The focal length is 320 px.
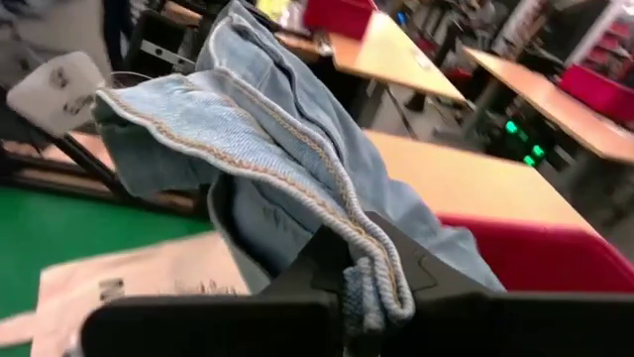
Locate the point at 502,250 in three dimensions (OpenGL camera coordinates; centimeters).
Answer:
(31.9, -12.4, -54.5)

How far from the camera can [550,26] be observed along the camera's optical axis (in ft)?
11.144

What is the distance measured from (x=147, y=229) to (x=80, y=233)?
104 millimetres

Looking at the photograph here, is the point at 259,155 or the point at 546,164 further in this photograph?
the point at 546,164

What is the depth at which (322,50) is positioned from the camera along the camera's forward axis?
6.321 ft

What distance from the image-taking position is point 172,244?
586mm

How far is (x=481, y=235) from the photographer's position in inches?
20.44

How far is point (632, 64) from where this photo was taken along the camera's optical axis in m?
2.920

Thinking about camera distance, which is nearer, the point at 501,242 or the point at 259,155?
the point at 259,155

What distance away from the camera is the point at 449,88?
1999 millimetres

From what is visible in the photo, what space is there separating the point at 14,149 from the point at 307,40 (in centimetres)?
172.1

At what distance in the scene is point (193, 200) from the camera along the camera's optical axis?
65.9cm

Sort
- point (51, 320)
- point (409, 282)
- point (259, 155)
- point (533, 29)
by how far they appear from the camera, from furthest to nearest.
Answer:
point (533, 29), point (51, 320), point (259, 155), point (409, 282)

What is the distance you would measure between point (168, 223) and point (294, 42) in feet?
5.185

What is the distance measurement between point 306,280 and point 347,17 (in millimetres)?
2415

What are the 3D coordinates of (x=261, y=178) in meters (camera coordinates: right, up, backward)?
(-0.016, 0.000, -0.093)

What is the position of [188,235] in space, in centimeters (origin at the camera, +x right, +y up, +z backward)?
(-24.6, -11.0, -61.3)

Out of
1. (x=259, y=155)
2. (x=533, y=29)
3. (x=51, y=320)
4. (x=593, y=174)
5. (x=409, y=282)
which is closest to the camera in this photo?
(x=409, y=282)

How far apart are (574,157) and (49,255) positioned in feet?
10.454

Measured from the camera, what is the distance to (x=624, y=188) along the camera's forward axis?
258.5 centimetres

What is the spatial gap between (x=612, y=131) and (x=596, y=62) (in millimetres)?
1511

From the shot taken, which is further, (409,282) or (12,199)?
(12,199)

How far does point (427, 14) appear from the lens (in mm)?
4279
